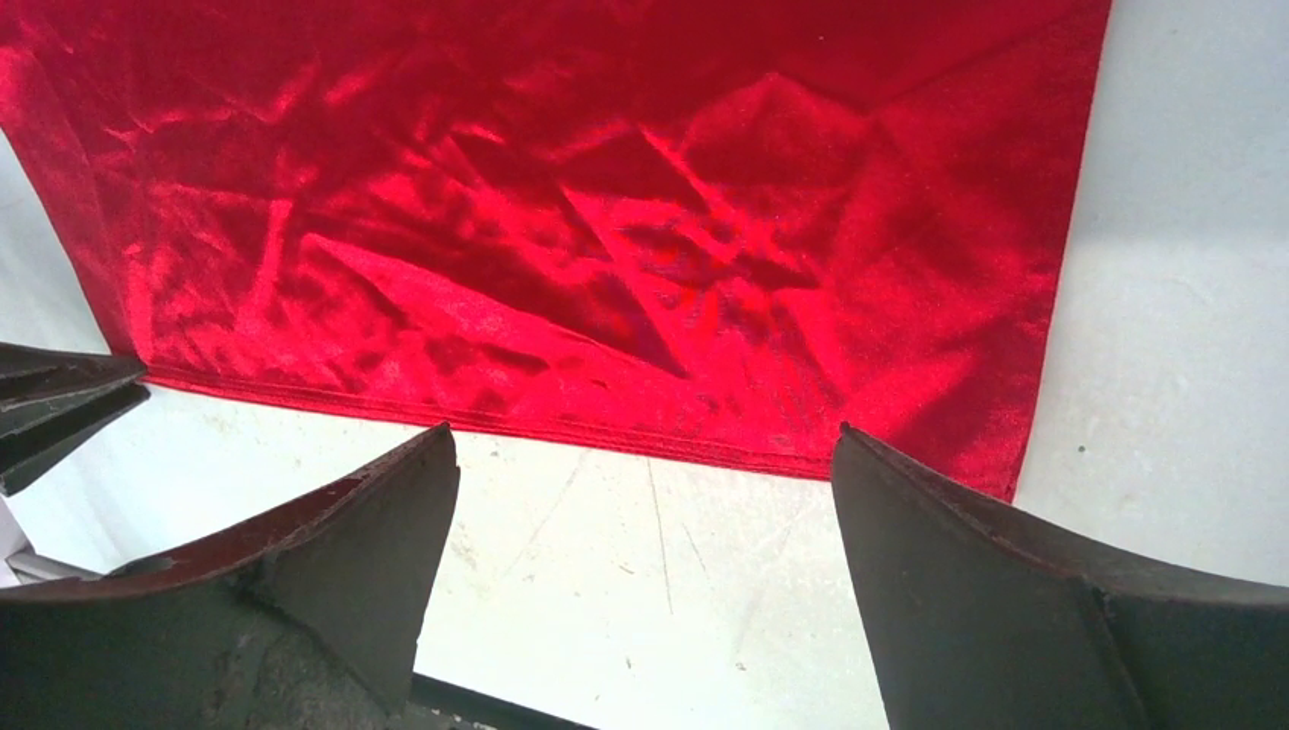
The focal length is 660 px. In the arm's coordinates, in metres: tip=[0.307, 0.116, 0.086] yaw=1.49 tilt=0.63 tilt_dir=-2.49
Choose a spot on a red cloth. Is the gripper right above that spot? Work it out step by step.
Red cloth: pixel (651, 227)
Where the gripper would land: (746, 328)
Offset right in the image ~ -0.033 m
Offset up in the image ~ 0.029 m
Image right, in the arm's axes = (cos(yaw), sin(yaw)) = (cos(1.49), sin(1.49)) = (0.081, 0.997)
Image up, in the arm's axes = (-sin(yaw), cos(yaw)) = (-0.997, 0.081)
Move = offset right * image right + offset up * image up = -0.033 * (0.081, 0.997) + 0.029 * (-0.997, 0.081) = (-0.032, -0.031) m
Goal = tip + move = (0.307, 0.116) + (-0.032, -0.031) = (0.275, 0.085) m
Length of the move = sqrt((-0.032)**2 + (-0.031)**2) = 0.045 m
Lined up (within 0.02 m)? 0.045 >= 0.02, so no
